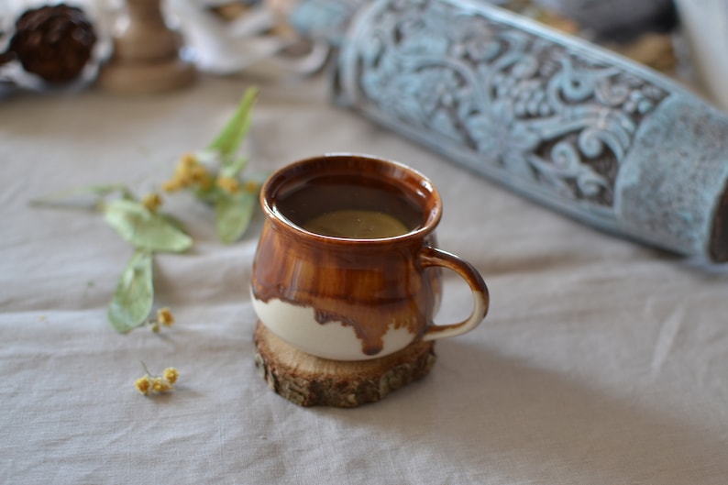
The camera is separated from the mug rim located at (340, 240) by 47 centimetres.
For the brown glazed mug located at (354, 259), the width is 11 centimetres.
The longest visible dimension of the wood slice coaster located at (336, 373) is 8 centimetres.
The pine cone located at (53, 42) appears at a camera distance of 73 centimetres.
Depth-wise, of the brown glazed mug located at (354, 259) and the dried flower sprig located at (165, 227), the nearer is the brown glazed mug.
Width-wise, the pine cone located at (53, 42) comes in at 6 centimetres.
